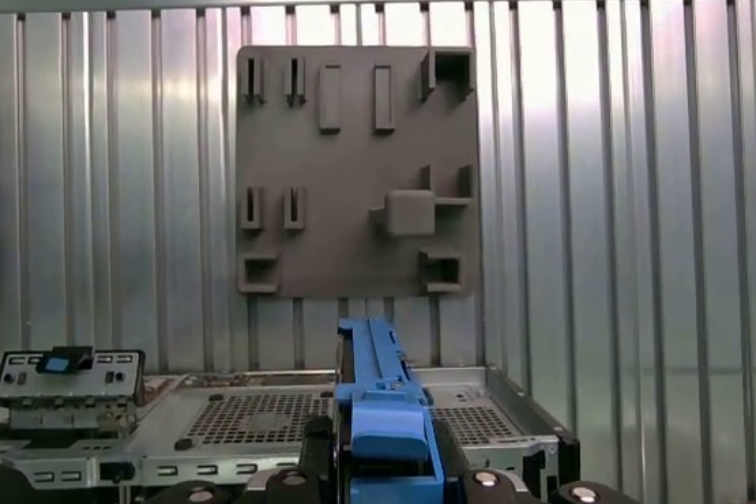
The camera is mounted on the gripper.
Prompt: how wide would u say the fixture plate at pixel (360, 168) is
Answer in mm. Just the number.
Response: 201

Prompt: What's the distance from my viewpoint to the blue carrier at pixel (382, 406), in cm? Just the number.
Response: 13.0

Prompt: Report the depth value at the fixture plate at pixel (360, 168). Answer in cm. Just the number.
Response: 46.3

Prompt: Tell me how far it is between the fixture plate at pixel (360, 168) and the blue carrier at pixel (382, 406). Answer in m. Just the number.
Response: 0.344

